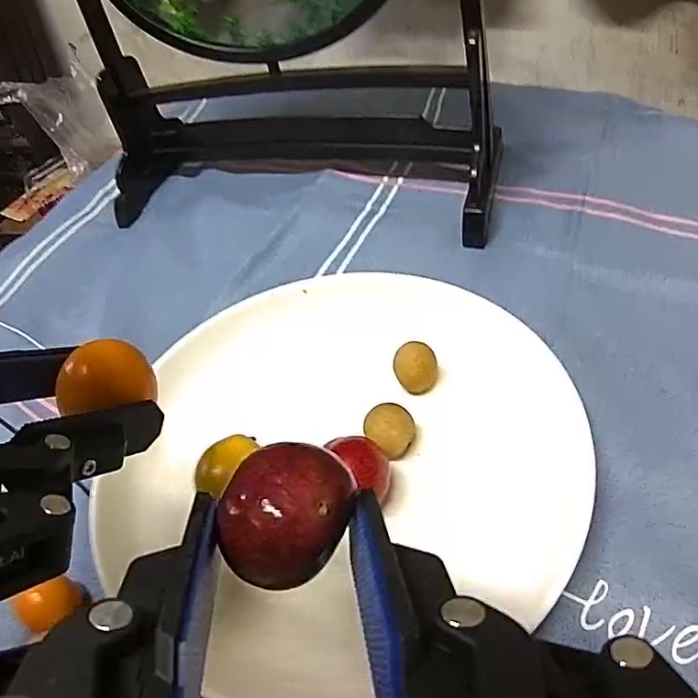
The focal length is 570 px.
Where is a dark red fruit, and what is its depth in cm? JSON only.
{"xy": [283, 509], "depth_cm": 10.5}
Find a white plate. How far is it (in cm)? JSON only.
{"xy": [497, 480], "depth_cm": 26.1}
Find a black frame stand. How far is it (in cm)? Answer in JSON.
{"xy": [160, 145], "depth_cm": 54.2}
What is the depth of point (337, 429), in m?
0.309
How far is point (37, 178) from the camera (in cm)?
131.6
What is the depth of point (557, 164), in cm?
42.0
